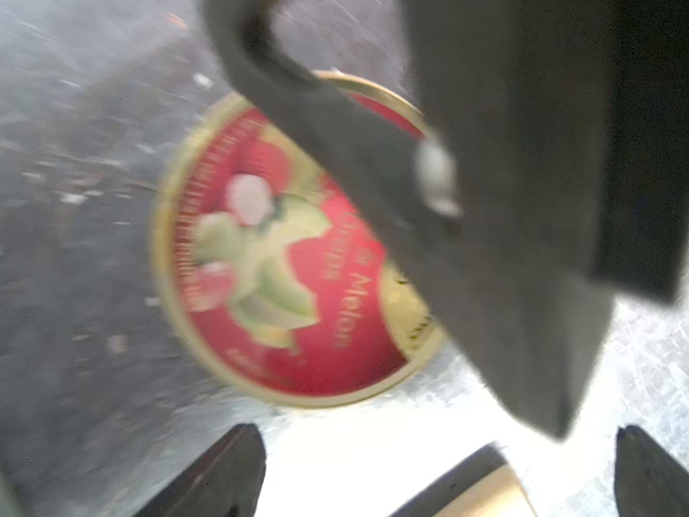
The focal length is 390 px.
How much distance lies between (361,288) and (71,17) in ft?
0.510

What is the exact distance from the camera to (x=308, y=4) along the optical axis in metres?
0.165

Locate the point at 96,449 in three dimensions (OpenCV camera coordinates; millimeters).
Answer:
(-90, 66, 178)

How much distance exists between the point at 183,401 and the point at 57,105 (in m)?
0.118

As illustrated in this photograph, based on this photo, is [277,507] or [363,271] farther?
[277,507]

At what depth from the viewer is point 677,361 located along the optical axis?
150 mm

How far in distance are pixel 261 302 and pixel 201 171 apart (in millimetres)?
42

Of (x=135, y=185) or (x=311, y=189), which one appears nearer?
(x=311, y=189)

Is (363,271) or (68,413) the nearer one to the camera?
(363,271)

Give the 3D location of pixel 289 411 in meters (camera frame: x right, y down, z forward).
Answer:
(-0.020, 0.057, 0.170)

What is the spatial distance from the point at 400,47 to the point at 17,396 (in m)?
0.194

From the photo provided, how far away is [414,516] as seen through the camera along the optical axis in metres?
0.166

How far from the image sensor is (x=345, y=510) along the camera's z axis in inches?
6.64

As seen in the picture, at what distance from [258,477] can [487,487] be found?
91 mm

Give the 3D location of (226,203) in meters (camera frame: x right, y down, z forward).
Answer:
(-0.034, -0.016, 0.130)

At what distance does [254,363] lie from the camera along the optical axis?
0.130 meters

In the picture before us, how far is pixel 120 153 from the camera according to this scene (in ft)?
0.573

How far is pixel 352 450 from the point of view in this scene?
0.168 m

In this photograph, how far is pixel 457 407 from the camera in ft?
0.533

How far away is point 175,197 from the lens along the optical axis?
0.131m

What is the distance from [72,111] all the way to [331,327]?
13.3 cm
